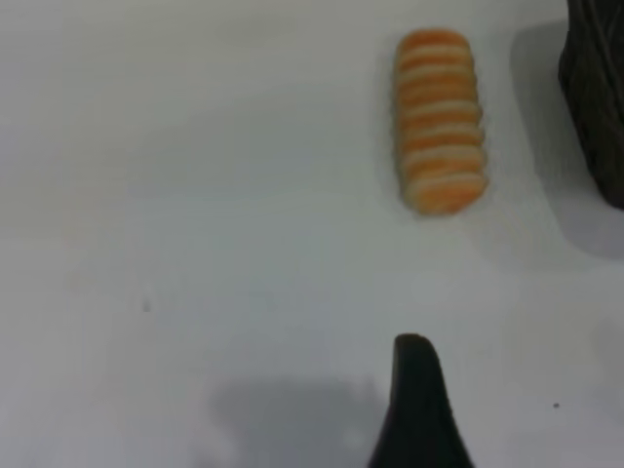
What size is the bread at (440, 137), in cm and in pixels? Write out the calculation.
Physical size ≈ 14.3 cm
Endpoints: (435, 29), (444, 214)
Size in the image = √((444 - 435)² + (214 - 29)²) = 185 px
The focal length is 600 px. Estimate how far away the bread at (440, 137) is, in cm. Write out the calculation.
Depth = focal length · physical size / size in the image = 600 · 14.3 / 185 = 46.4 cm
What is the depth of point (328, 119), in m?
0.476
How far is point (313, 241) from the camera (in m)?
0.448
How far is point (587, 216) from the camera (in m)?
0.454
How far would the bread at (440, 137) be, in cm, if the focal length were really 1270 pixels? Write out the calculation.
Depth = focal length · physical size / size in the image = 1270 · 14.3 / 185 = 98.2 cm
